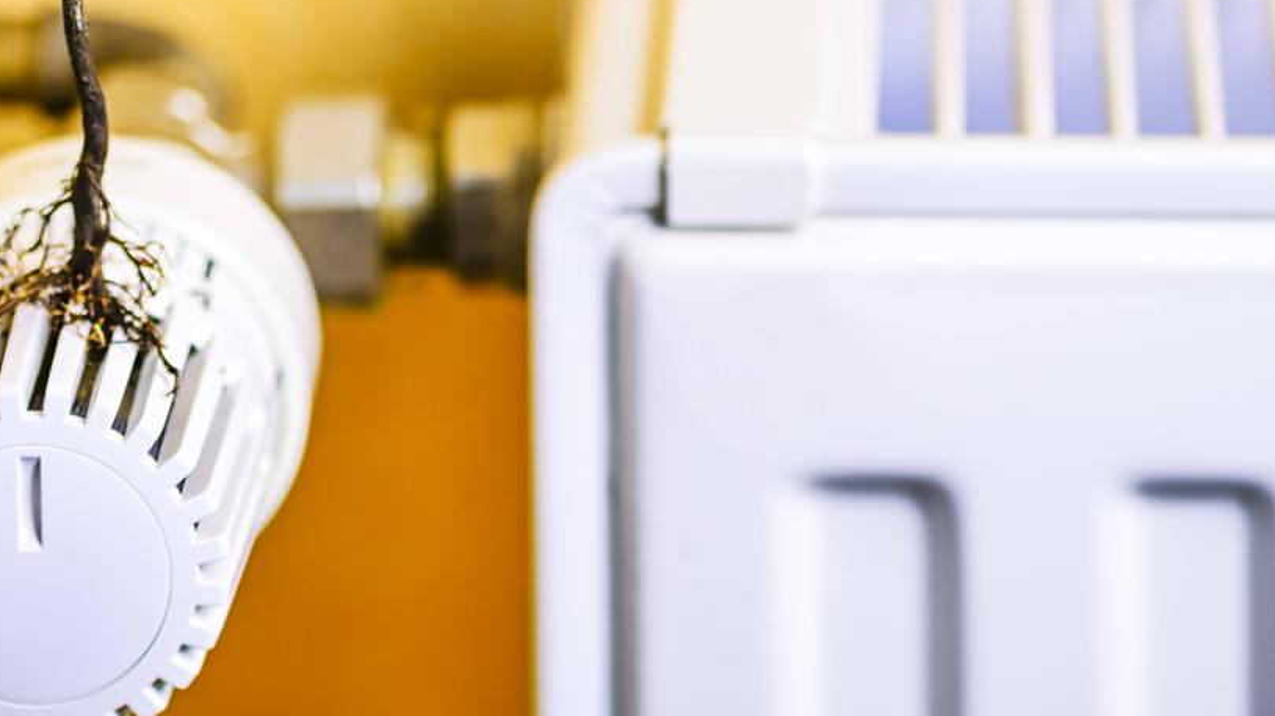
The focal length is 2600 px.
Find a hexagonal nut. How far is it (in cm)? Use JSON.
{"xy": [346, 190], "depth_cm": 45.3}
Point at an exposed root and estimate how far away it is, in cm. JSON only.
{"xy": [54, 282], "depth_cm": 36.4}
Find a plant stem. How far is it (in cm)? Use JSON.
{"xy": [77, 24], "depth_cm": 34.6}
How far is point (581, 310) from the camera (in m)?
0.385
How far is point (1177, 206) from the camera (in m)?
0.381
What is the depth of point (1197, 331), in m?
0.378
